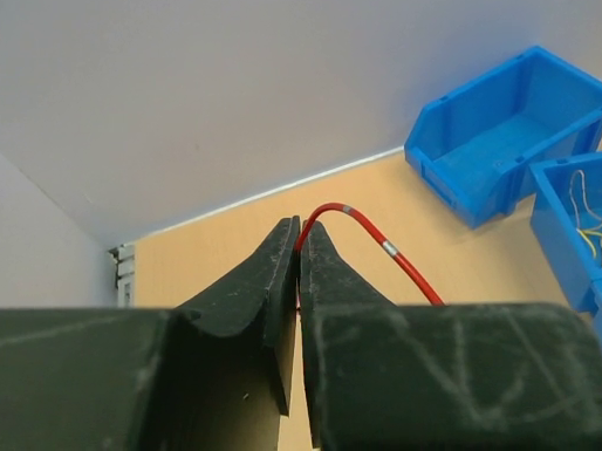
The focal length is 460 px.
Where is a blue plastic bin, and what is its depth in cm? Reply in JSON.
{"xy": [534, 108], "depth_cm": 69.2}
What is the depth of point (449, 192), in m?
0.604
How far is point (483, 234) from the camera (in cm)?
60.5
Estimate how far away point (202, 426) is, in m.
0.042
